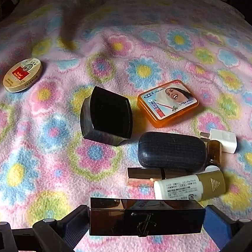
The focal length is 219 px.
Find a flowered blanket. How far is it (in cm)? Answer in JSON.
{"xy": [0, 143], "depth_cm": 24.4}
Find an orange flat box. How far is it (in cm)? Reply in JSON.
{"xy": [167, 103], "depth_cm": 30.9}
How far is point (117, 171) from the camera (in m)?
0.258
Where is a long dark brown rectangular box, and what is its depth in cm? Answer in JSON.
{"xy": [146, 216], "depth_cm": 12.8}
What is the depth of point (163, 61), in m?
0.370
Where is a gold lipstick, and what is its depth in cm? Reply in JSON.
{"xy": [143, 173], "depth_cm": 24.1}
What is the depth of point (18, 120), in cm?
27.2
